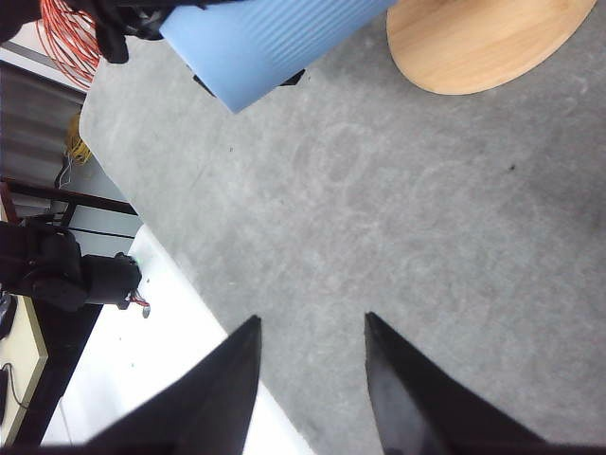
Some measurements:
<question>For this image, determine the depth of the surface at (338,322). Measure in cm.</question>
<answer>Around 34 cm</answer>
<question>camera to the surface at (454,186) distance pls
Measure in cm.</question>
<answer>Around 29 cm</answer>
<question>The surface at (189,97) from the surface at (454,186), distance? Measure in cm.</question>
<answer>Around 39 cm</answer>
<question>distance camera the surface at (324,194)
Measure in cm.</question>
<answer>Around 37 cm</answer>
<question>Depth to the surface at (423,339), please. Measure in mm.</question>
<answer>Around 289 mm</answer>
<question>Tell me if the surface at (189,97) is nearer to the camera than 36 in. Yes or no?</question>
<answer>Yes</answer>
